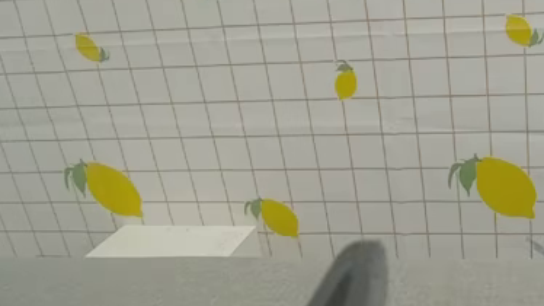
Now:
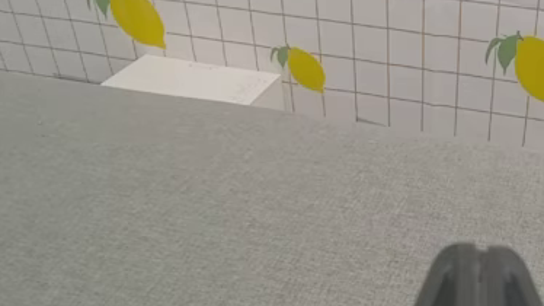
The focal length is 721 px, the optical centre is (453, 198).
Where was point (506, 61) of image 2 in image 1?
[468, 184]
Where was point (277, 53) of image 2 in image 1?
[250, 206]
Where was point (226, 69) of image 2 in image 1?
[203, 228]
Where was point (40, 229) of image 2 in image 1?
out of view
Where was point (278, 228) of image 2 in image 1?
out of view
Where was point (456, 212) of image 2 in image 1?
out of view
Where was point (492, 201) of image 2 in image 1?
out of view
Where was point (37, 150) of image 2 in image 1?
out of view
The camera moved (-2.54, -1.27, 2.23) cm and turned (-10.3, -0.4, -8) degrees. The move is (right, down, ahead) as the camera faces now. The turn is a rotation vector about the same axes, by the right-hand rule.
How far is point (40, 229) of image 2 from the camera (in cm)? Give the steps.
Match in image 1: out of view, so can't triangulate
Depth ≈ 35.3 cm
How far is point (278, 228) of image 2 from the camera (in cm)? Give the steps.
Match in image 1: out of view, so can't triangulate
Depth ≈ 36.4 cm
